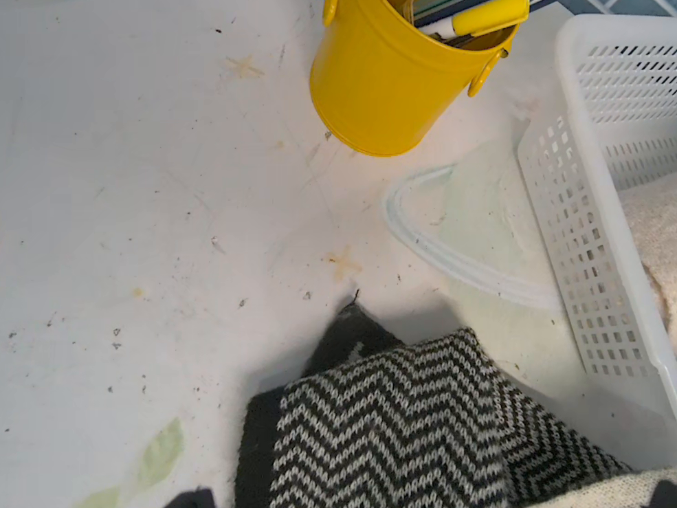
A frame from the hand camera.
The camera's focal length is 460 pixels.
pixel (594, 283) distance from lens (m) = 0.277
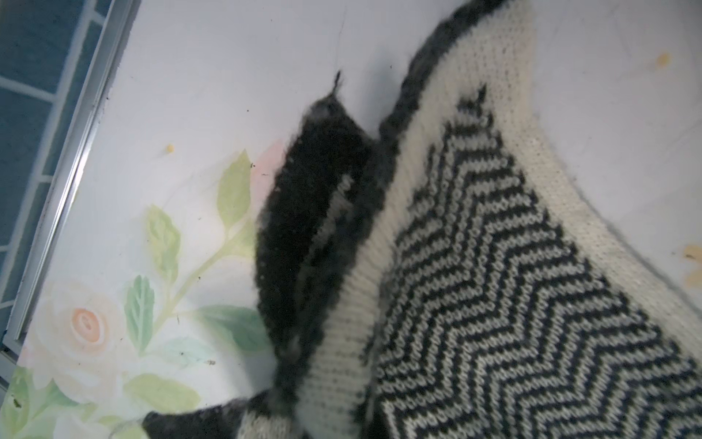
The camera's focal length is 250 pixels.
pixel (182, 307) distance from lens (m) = 0.148
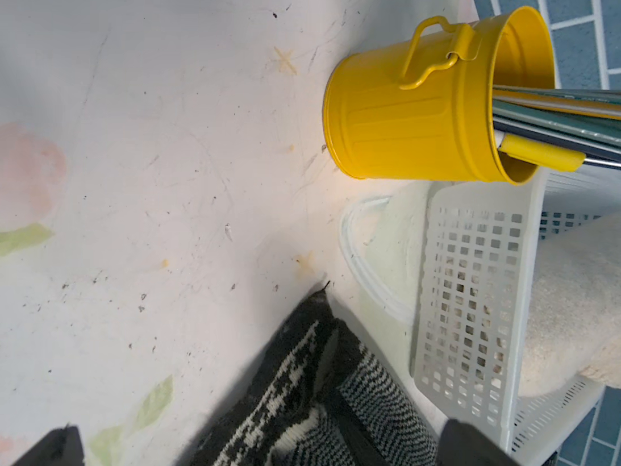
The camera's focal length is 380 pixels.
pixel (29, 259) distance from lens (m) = 0.166
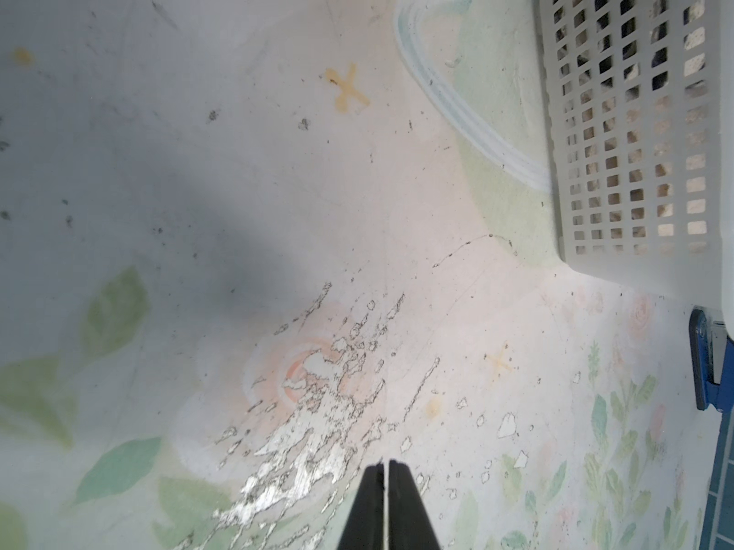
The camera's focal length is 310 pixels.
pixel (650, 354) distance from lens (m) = 0.341
